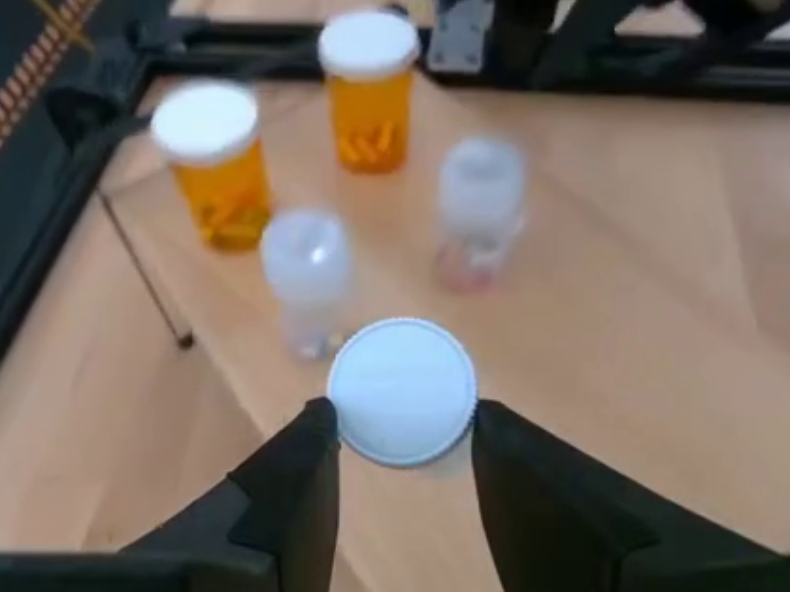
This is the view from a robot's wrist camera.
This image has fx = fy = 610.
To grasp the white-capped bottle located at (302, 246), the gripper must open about 2.8 cm.
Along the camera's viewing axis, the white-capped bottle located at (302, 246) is 21.7 cm out.
